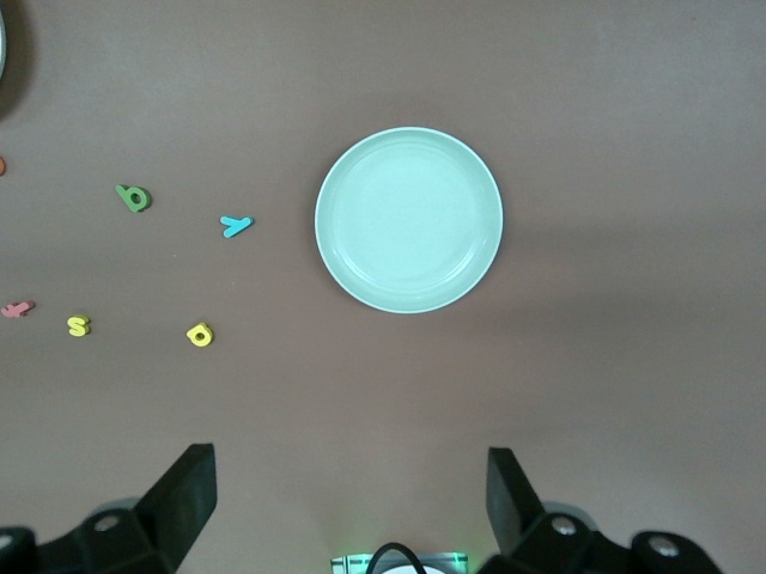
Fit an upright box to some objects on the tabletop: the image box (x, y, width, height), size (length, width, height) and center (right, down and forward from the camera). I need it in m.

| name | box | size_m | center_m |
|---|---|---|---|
| light turquoise plate | [315, 127, 188, 186] | [0.194, 0.193, 0.020] | [0.028, -0.068, 0.505] |

